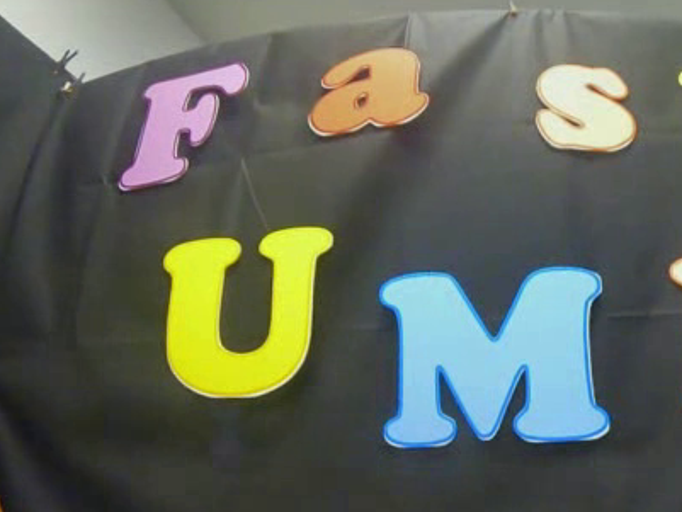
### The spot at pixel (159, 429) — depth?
About 36.5 in

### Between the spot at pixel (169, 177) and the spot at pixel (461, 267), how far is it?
About 25.6 in

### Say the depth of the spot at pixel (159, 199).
About 43.0 in

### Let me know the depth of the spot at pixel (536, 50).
About 39.4 in

